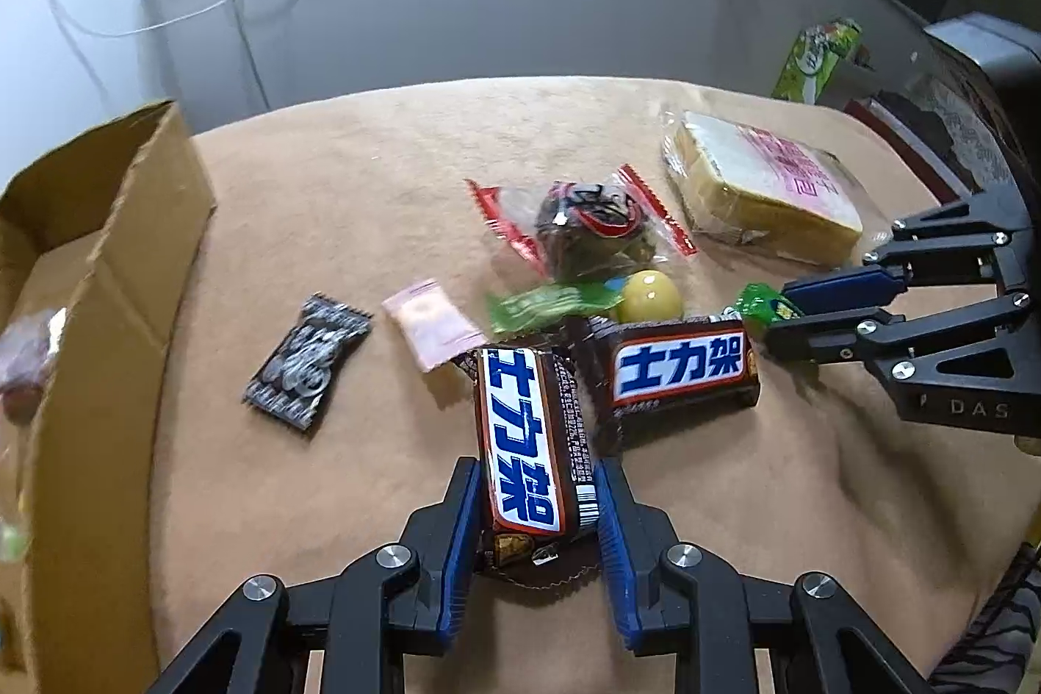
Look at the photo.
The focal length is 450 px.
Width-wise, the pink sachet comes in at 2.1 cm.
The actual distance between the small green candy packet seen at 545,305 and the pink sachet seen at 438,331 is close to 3.9 cm.
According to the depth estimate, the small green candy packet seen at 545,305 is 16.2 cm from the camera.
